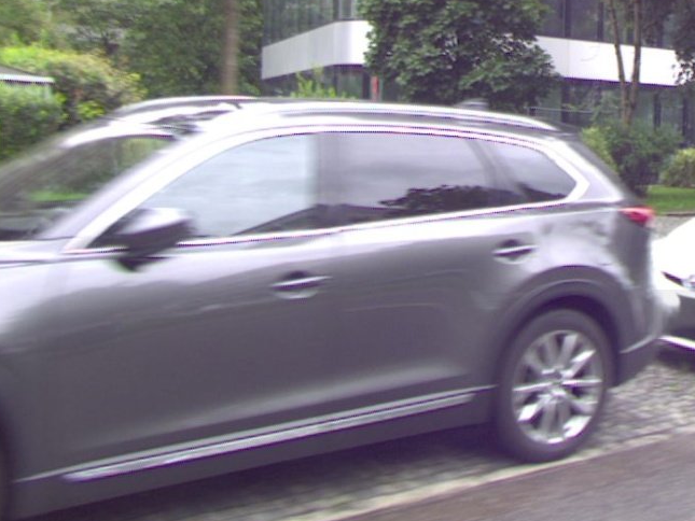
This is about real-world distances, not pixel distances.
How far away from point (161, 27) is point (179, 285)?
1649 inches

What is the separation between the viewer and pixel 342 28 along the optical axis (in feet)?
97.1

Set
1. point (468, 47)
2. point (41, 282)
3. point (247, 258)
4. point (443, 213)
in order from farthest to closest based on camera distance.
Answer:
1. point (468, 47)
2. point (443, 213)
3. point (247, 258)
4. point (41, 282)

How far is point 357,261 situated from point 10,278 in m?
1.34

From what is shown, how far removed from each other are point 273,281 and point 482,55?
22.9 m

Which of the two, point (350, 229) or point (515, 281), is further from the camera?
point (515, 281)

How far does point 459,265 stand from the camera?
483 cm

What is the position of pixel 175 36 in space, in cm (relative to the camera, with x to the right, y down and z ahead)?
(-688, -884, 4483)

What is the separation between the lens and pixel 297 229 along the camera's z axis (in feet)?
14.8

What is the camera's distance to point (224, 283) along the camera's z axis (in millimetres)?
4323

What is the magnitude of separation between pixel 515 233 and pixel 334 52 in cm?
2587

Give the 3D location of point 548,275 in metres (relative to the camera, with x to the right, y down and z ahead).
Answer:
(0.98, 0.07, 5.15)

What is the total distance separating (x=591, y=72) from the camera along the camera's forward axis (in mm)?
32702

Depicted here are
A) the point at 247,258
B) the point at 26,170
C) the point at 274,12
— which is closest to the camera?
the point at 247,258

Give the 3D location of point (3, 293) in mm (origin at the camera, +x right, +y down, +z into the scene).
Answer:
(-1150, 98, 3954)

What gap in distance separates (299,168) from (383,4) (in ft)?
66.5

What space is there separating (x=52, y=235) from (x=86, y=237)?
12 centimetres

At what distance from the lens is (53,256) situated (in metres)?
4.06

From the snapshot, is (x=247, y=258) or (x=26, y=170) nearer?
(x=247, y=258)

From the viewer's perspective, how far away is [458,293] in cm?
486

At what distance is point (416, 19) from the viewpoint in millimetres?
24057

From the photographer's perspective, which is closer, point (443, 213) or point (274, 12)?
point (443, 213)

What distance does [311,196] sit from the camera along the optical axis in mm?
4693
